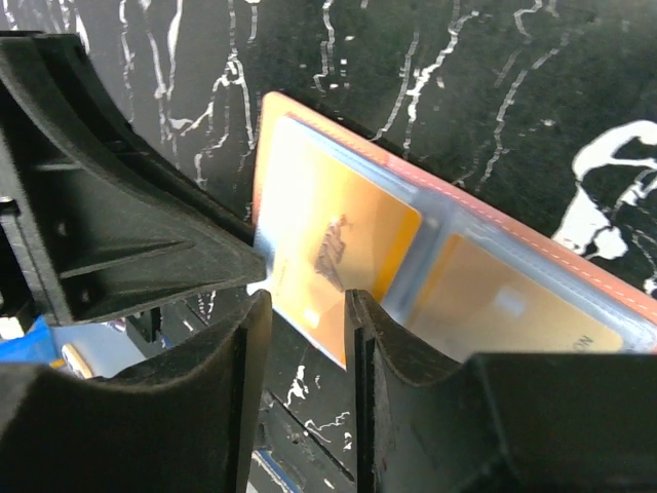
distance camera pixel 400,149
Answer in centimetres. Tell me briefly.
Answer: 13.7 cm or so.
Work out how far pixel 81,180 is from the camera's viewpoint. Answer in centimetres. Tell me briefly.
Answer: 14.4 cm or so.
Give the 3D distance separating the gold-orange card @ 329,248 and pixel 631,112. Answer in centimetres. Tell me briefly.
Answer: Looks like 10.2 cm.
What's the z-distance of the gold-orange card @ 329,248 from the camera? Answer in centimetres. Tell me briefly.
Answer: Somewhere near 15.9 cm.
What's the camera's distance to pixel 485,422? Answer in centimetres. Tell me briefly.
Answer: Somewhere near 3.3 cm.
